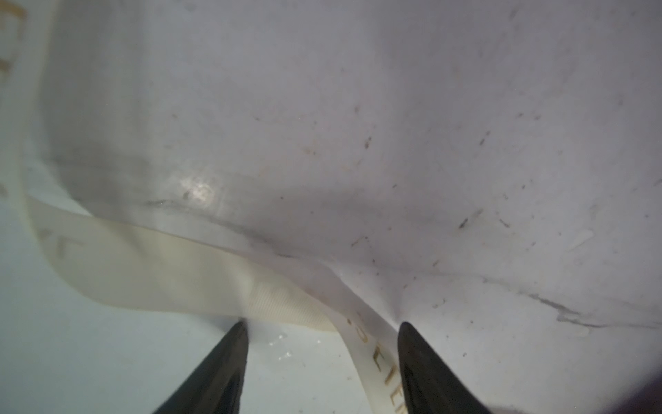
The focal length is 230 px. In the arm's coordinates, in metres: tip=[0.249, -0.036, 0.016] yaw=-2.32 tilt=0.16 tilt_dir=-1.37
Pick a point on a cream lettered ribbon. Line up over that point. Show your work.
Cream lettered ribbon: at (179, 273)
Going straight down, the gripper lands at: (321, 328)
Offset right in the picture ≈ -0.051 m
Offset up in the picture ≈ 0.030 m
Picture right, in the arm's axes = (cos(yaw), sin(yaw)) = (cos(-2.32), sin(-2.32)) = (-0.681, -0.732)
Picture up, in the arm's axes = (-sin(yaw), cos(yaw)) = (0.732, -0.681)
Move = offset right × picture right + offset up × picture up = -0.051 × (-0.681, -0.732) + 0.030 × (0.732, -0.681) = (0.057, 0.017) m
Goal = tip + move = (0.249, -0.036) + (0.057, 0.017) = (0.306, -0.019) m
Length of the move = √(0.057² + 0.017²) = 0.059 m
Lined up before the move (within 0.02 m)? 0.059 ≥ 0.02, so no
